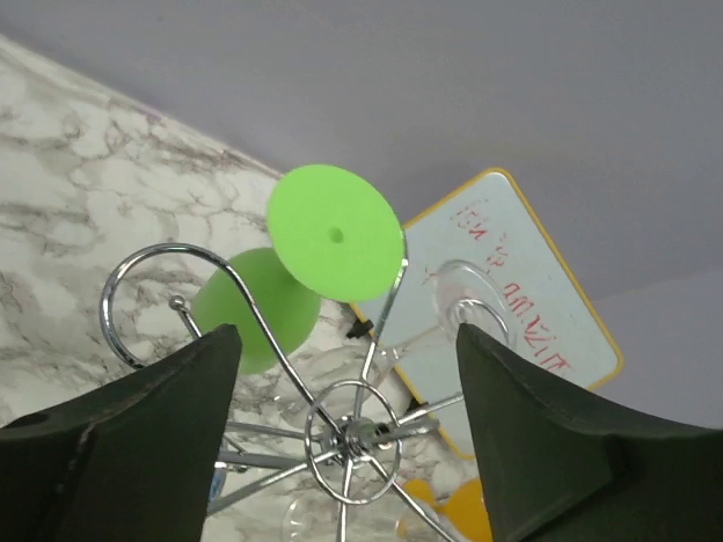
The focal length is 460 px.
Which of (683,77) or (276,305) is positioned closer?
(276,305)

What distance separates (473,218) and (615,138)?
20.3cm

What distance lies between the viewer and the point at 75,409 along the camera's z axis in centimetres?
8.1

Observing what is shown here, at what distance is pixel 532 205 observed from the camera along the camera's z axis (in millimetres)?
713

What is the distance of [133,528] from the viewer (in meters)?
0.082

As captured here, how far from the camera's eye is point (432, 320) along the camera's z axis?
642mm

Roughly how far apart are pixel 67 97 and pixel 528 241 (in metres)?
0.588

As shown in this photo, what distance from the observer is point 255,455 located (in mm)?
311

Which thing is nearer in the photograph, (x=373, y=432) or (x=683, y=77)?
(x=373, y=432)

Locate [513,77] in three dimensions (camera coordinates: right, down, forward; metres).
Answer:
(0.170, -0.216, 0.501)

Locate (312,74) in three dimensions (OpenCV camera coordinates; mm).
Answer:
(-56, -224, 519)

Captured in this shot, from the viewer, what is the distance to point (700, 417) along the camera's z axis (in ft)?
2.624

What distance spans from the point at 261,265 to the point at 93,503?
21.0 centimetres

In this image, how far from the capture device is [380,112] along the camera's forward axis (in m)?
0.564

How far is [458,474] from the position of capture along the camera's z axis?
0.695 meters

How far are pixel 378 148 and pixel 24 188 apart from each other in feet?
1.327

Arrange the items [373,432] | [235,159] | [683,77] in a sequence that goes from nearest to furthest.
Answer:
[373,432] → [683,77] → [235,159]

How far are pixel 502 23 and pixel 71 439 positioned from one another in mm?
502

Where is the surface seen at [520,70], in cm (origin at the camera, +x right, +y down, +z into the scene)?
(17.4, -21.9, 49.1)

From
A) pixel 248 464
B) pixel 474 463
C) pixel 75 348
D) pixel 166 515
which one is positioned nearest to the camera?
pixel 166 515

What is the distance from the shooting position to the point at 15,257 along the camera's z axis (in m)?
0.426

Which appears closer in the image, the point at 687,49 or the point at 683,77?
the point at 687,49

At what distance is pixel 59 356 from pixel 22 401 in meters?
0.046
